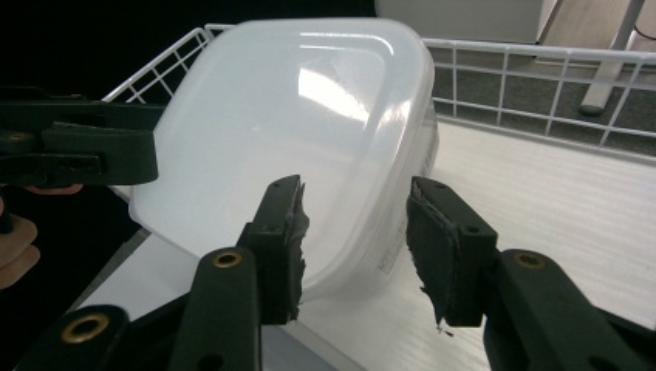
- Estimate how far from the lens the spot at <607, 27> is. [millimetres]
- 1443 mm
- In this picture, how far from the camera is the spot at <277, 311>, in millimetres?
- 78 mm
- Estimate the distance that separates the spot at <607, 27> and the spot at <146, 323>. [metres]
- 1.987 m
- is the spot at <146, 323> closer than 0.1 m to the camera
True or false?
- true
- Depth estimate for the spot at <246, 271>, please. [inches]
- 2.7 in
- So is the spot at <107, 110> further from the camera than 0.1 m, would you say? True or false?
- true
